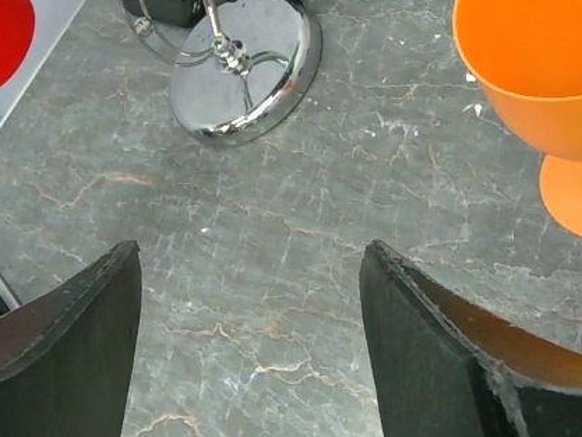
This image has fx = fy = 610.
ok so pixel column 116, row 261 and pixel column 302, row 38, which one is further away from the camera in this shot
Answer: pixel column 302, row 38
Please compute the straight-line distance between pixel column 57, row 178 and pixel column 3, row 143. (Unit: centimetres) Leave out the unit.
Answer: 13.1
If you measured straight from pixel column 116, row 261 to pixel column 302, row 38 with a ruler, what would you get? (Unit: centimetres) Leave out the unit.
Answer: 37.8
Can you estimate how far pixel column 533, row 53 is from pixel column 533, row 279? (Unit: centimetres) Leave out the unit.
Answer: 13.5
